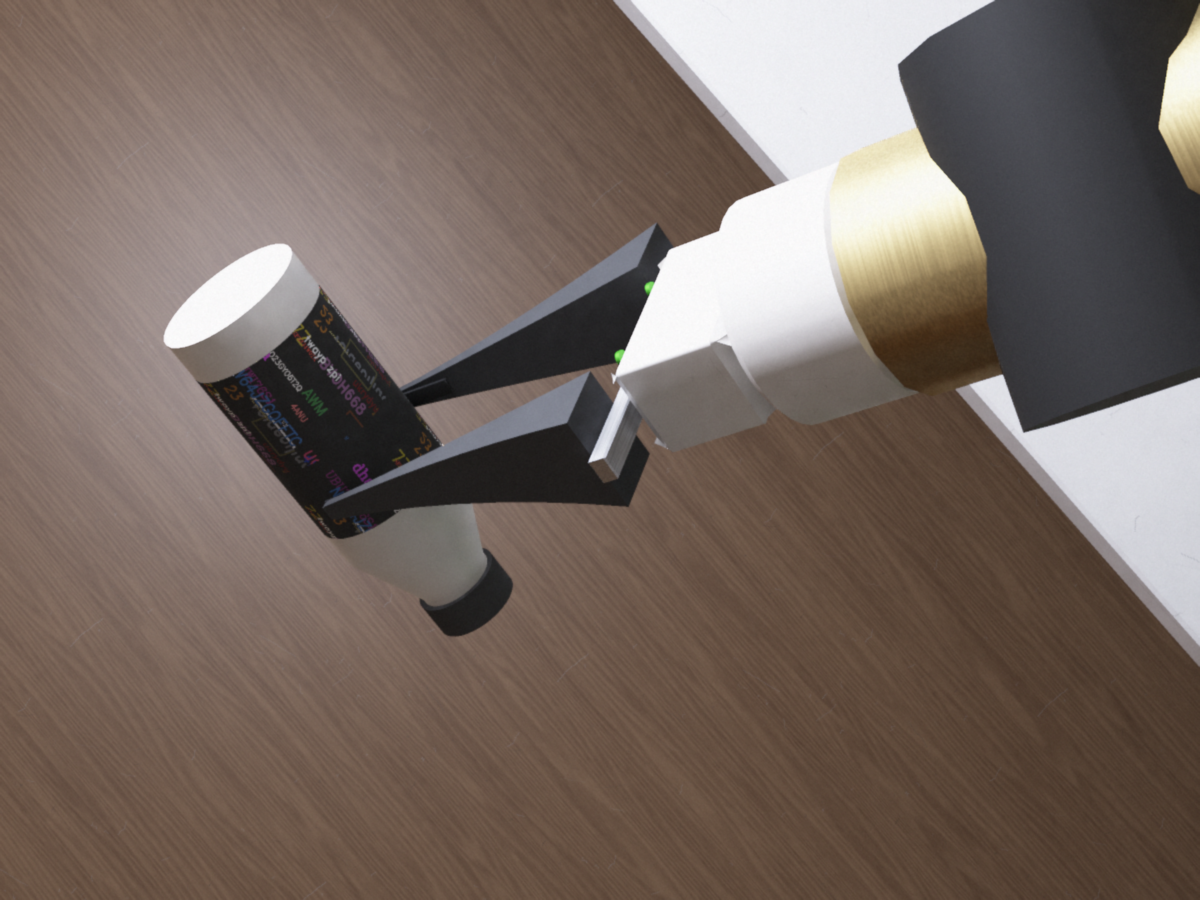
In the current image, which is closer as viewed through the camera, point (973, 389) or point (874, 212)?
point (874, 212)

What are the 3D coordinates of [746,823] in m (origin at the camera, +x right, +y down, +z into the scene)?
(0.109, 0.277, 1.626)

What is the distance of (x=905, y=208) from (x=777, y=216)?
4.3cm

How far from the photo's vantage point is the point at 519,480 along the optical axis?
0.653m

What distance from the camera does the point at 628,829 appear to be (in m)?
1.622

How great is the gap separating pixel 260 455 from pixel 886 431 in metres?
1.008

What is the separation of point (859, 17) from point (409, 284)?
2.358ft

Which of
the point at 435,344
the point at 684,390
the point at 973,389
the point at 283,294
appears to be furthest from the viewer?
the point at 435,344

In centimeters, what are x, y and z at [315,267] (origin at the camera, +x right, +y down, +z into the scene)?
(-21.5, -13.8, 165.6)

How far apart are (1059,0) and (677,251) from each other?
16.6cm

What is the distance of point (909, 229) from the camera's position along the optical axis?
57.4 cm

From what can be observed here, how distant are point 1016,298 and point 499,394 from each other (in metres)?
1.112

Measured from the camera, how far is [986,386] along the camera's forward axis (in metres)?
0.977

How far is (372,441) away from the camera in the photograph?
69.9 centimetres

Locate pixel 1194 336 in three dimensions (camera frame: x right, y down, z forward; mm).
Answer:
(143, -27, 528)

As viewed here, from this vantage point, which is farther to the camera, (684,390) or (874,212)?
(684,390)

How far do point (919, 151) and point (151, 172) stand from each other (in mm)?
1166

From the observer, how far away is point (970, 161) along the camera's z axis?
0.557 metres

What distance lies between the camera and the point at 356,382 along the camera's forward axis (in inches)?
27.38

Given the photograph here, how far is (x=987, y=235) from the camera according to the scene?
55.9 cm

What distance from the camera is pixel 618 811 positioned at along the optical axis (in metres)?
1.623

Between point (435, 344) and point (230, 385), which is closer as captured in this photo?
point (230, 385)

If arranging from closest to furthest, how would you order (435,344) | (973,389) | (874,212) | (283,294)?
(874,212) < (283,294) < (973,389) < (435,344)
